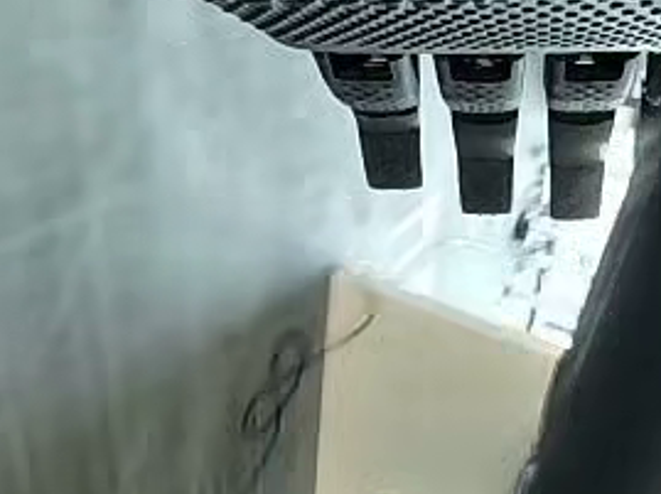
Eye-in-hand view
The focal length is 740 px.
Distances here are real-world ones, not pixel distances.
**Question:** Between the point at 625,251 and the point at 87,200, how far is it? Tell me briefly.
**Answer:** Looks like 1005 millimeters.

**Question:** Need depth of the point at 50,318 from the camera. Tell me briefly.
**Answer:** About 1045 millimeters.

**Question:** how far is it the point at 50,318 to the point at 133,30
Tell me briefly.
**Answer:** approx 364 millimeters

